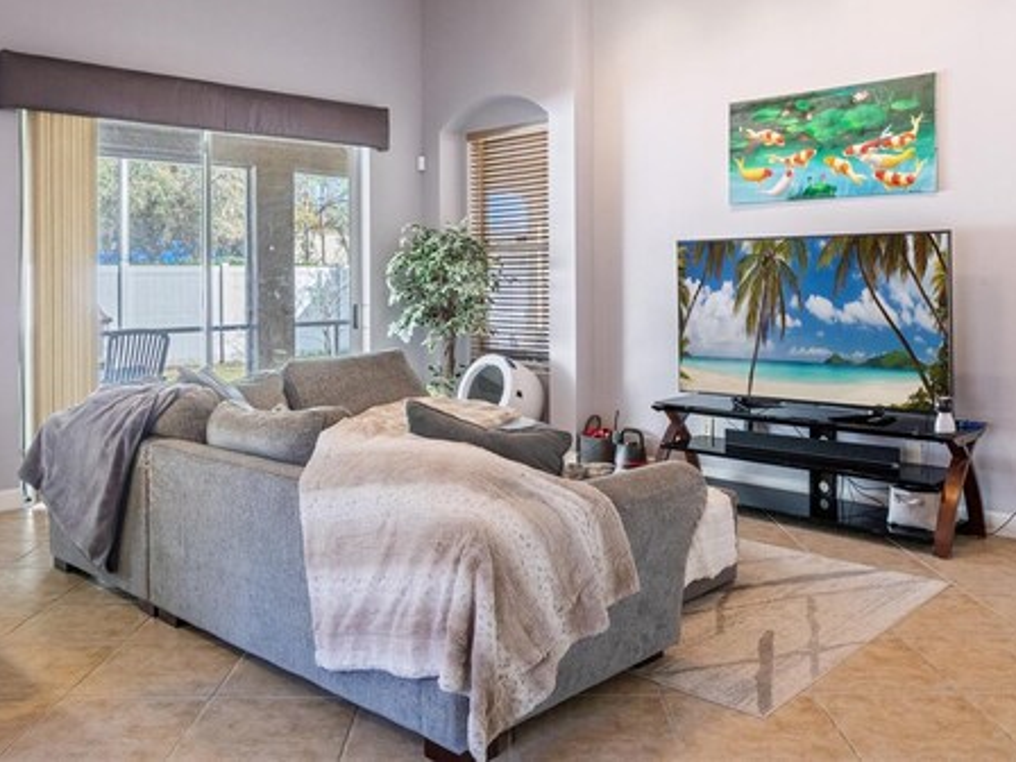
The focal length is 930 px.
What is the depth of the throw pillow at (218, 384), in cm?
385.4
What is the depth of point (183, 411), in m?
3.342
